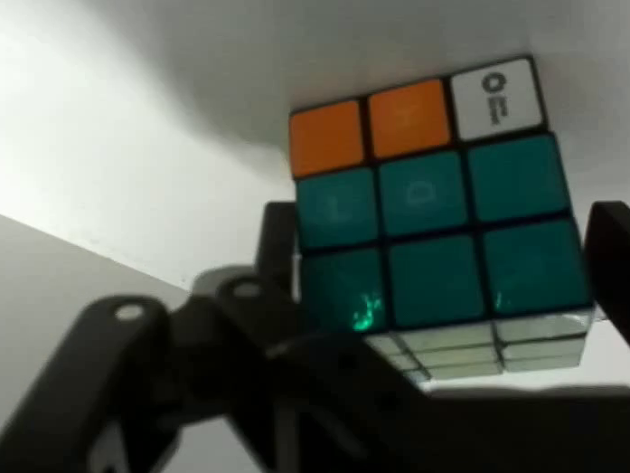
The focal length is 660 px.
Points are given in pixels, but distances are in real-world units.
**Question:** What distance separates pixel (60, 453) from pixel (335, 224)?
**Answer:** Approximately 3.1 in

**Question:** So how far away from us is pixel (47, 438) in this picture?
**Answer:** Approximately 3.3 in

**Question:** how far between pixel (63, 234) and pixel (47, 438)
**Answer:** Approximately 5.8 in

**Question:** What distance separates pixel (335, 224) from the camera?
**Answer:** Approximately 5.8 in

**Question:** Which is farther from the spot the photo was taken from, pixel (63, 234) or pixel (352, 247)?
**Answer:** Pixel (63, 234)

**Question:** Does pixel (60, 453) lie beyond 1.6 in of the camera? Answer yes or no.
**Answer:** Yes

